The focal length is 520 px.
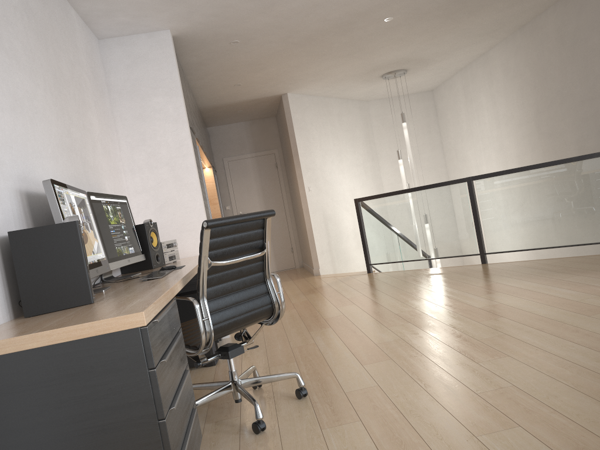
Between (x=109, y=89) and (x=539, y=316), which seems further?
(x=109, y=89)

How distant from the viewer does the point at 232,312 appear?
98.1 inches

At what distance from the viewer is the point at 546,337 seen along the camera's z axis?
295 cm

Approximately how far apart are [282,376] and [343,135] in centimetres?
635

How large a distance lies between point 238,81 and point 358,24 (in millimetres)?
1853

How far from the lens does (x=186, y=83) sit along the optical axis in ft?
17.5

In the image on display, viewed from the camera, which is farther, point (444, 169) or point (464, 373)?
point (444, 169)

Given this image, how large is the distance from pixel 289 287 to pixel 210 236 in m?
4.60

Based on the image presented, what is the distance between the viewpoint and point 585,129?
220 inches

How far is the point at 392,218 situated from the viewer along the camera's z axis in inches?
258

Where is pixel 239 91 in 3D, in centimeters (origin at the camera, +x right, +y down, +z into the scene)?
(-81, -179, 697)

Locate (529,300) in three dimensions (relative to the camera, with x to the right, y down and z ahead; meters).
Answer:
(1.70, 0.56, 3.86)

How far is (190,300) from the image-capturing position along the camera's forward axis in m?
2.32

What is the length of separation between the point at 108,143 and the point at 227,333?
2248 mm

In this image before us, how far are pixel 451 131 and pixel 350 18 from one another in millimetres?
4516

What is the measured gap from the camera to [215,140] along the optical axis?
9.02m

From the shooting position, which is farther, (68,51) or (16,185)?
(68,51)

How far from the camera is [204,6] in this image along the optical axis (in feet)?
13.5

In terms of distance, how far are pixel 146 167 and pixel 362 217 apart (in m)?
3.30

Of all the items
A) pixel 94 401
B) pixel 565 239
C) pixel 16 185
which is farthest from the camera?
pixel 565 239

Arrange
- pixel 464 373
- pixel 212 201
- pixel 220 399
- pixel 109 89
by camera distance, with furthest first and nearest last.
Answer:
1. pixel 212 201
2. pixel 109 89
3. pixel 220 399
4. pixel 464 373

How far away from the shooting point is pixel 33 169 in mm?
2444

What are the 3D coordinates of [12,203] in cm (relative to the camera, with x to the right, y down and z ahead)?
(-119, -9, 216)
